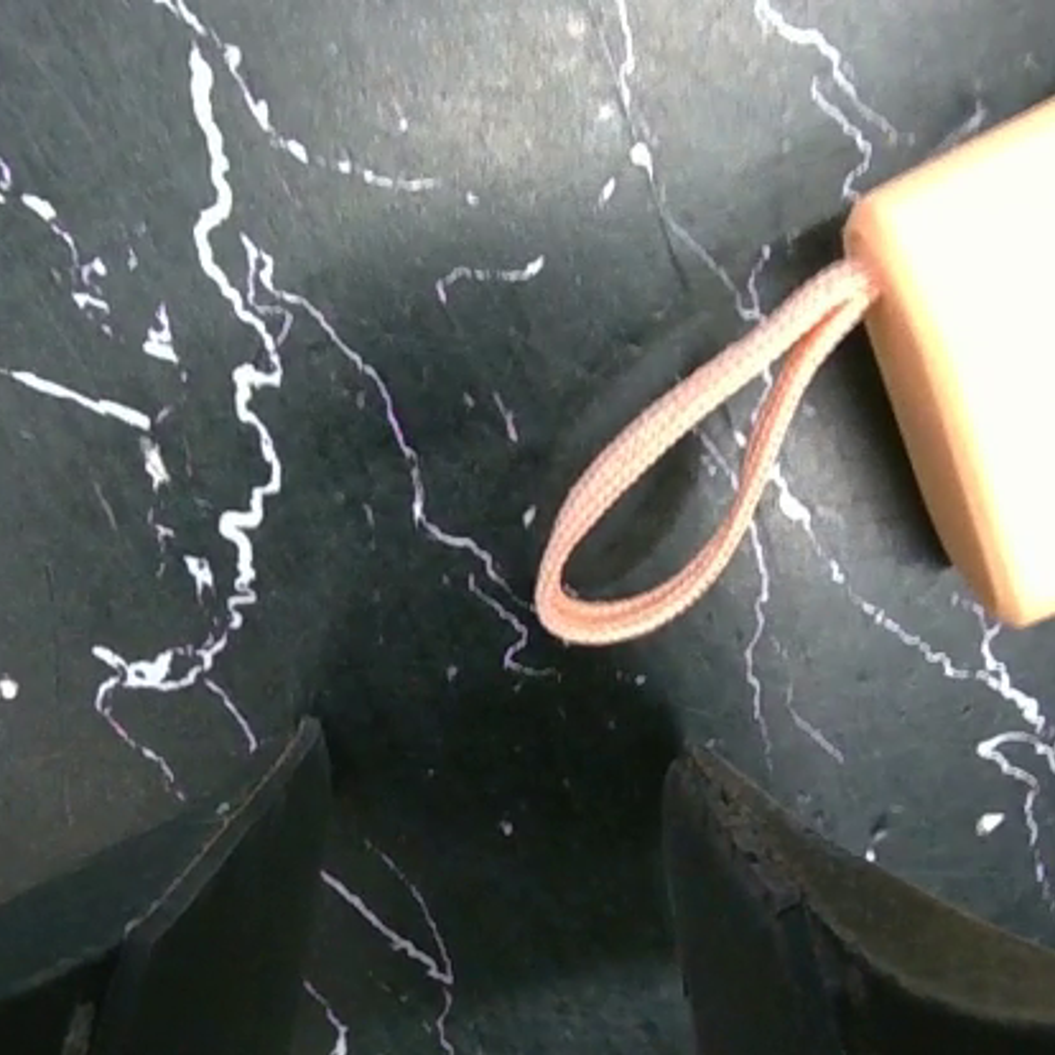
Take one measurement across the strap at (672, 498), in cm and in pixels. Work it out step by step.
Physical size: about 5.3 cm
Edge pixels: (559, 635), (865, 267)
Size in the image = sqrt((865 - 559)^2 + (635 - 267)^2) = 479 px
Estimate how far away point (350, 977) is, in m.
0.162
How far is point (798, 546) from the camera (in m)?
0.142
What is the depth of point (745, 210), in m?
0.129
